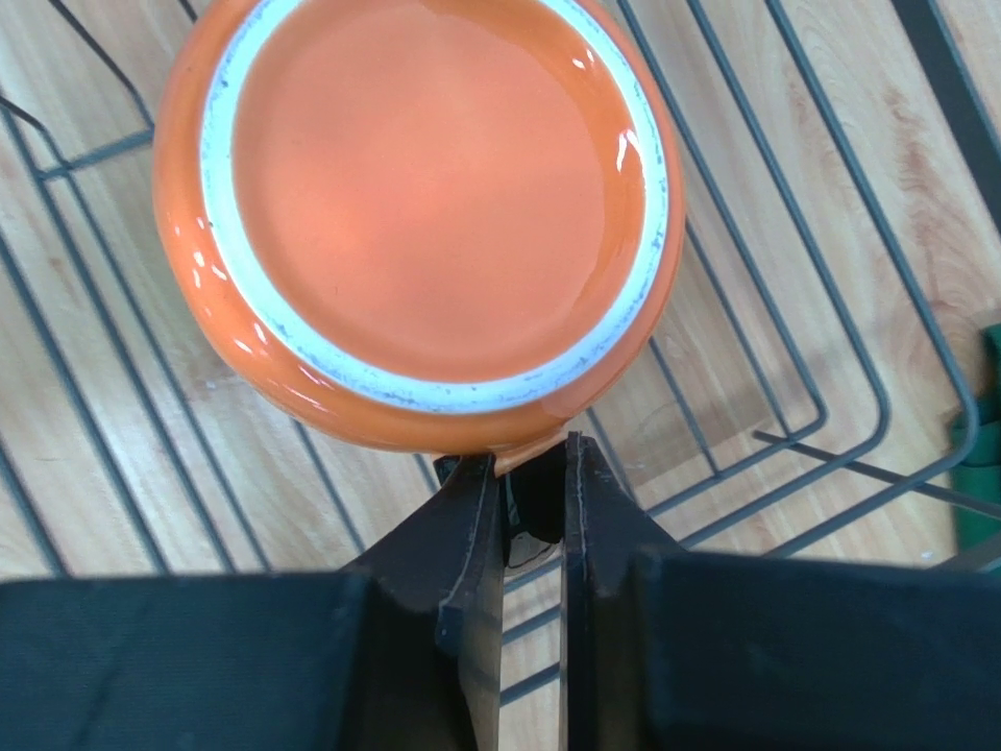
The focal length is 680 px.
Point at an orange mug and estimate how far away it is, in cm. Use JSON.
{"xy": [419, 210], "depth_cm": 10.2}
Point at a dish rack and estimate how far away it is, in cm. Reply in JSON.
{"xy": [785, 436], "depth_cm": 26.0}
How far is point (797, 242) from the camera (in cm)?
26.6
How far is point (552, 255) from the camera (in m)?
0.107
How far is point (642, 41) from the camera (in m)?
0.261
